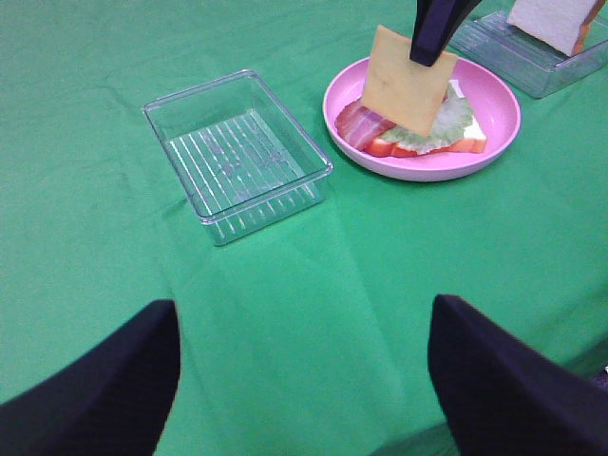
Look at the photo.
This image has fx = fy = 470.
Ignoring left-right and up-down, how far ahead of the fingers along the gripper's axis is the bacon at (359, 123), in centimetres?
approximately 40.0 cm
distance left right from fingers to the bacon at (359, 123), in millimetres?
67 mm to the right
